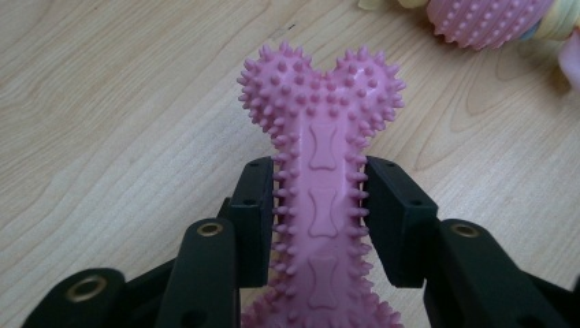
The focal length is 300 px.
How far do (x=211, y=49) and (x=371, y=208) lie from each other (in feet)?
0.438

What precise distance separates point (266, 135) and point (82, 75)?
10.9 cm

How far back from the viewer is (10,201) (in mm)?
148

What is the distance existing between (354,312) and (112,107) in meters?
0.158

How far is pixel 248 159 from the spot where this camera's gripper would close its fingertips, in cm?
5.4

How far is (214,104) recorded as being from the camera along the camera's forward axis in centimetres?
16.3

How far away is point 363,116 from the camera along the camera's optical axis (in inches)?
3.34

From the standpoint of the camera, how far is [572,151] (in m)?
0.161

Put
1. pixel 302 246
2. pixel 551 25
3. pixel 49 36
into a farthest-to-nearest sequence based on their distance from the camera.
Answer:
pixel 49 36 > pixel 551 25 > pixel 302 246

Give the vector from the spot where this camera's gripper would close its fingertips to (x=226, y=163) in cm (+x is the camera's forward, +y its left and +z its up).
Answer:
(4.2, 4.3, 0.8)

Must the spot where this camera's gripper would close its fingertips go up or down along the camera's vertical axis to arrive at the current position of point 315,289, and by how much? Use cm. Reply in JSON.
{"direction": "down", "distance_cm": 2.3}

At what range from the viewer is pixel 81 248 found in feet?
0.473

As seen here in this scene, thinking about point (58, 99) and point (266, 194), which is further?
point (58, 99)

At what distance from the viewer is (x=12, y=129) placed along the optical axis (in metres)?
0.157

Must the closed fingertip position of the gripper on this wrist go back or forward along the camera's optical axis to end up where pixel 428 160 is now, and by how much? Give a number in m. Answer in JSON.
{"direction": "forward", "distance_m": 0.045}

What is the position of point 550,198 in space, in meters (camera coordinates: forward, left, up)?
(0.154, -0.137, -0.018)

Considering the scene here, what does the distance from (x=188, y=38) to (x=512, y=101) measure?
18.9 centimetres

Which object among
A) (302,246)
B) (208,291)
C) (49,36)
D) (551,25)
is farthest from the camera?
(49,36)

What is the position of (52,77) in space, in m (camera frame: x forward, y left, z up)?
(0.164, 0.132, 0.049)

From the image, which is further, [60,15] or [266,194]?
[60,15]

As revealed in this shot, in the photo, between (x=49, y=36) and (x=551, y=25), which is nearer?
(x=551, y=25)

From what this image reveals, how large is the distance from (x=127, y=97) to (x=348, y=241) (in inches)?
5.76

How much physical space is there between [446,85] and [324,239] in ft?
0.453

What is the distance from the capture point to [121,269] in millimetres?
142

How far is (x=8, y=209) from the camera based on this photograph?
14.7cm

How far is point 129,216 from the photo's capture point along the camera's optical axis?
0.148 m

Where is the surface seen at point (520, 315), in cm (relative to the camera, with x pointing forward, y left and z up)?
(4.6, -3.6, -2.3)
